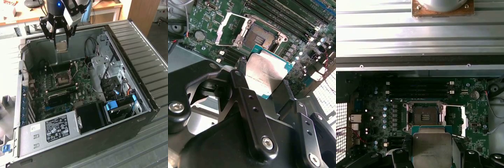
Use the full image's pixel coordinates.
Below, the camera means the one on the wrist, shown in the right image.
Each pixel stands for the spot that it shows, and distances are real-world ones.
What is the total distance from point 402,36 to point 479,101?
0.247m

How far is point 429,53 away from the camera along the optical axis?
1.150ft

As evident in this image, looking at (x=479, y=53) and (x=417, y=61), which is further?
(x=479, y=53)

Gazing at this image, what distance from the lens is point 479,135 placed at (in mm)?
308

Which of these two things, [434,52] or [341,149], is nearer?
[341,149]

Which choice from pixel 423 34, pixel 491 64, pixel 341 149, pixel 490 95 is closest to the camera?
pixel 491 64

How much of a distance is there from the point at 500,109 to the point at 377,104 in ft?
0.962

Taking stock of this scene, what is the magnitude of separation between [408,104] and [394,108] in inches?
1.34

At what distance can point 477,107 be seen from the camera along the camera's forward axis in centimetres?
31.4

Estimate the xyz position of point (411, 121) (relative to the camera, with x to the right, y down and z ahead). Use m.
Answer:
(-0.019, 0.087, 0.315)

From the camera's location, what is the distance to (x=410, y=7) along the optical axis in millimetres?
365

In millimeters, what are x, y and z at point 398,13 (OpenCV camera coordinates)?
(-56, -186, 366)

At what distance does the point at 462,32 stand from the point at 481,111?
7.93 inches

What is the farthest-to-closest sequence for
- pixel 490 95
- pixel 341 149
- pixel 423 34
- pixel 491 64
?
pixel 423 34, pixel 490 95, pixel 341 149, pixel 491 64

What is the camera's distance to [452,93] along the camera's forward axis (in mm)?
302

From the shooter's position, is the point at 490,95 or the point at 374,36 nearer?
the point at 490,95

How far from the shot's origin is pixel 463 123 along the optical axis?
0.858ft

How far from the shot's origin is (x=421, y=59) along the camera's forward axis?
176mm

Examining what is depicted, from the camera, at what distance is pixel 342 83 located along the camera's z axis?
0.774 ft

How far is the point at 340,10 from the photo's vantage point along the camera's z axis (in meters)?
0.375

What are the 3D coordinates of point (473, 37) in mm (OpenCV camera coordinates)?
(135, -116, 348)

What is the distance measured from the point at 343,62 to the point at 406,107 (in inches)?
6.94

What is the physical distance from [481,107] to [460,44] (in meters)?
0.162
